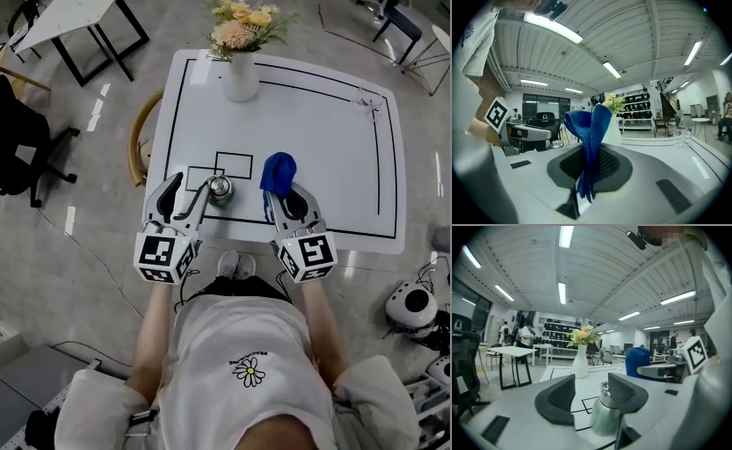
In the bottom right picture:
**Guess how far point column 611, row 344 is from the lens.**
5.13 metres.

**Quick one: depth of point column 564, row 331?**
3.22 metres.

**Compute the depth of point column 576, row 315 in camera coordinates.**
3.78 metres.

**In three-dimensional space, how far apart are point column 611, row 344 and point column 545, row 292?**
5.03 metres.

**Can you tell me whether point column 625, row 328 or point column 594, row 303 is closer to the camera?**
Point column 594, row 303.

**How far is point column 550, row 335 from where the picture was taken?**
3.03 metres.

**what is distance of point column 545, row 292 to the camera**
2.10 metres.

